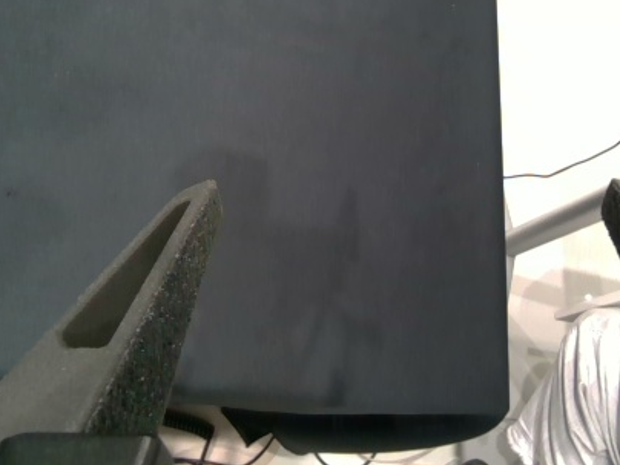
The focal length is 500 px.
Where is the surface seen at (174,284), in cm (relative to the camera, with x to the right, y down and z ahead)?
(-2.6, 1.0, 9.9)

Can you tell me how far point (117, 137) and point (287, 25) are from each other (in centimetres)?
17.2

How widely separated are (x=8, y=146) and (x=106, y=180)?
0.06 meters

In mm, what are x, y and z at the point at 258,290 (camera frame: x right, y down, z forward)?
(-35, 41, 356)

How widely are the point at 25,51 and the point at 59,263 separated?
0.499 ft

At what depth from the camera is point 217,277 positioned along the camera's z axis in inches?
13.84

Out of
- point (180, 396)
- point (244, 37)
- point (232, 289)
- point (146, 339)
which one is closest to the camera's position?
point (146, 339)

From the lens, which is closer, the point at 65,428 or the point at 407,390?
the point at 65,428

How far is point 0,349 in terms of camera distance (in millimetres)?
308

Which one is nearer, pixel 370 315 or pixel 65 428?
pixel 65 428

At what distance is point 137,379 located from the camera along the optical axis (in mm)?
84

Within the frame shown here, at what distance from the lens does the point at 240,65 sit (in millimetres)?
402

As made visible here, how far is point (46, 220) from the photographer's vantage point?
333 mm

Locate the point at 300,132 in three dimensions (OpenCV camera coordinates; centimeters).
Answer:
(-0.7, -8.0, 40.0)

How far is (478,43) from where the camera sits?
48.1 cm

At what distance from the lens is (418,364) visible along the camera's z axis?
0.37 metres

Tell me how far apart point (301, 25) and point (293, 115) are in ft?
0.29

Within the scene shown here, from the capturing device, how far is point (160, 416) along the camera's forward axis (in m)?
0.09

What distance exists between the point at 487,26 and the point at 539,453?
754 mm

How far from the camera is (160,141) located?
36.7 cm

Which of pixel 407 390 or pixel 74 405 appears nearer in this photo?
pixel 74 405

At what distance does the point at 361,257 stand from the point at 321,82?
15.3 centimetres

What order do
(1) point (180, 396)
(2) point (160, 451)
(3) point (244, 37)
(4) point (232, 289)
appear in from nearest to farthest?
(2) point (160, 451), (1) point (180, 396), (4) point (232, 289), (3) point (244, 37)
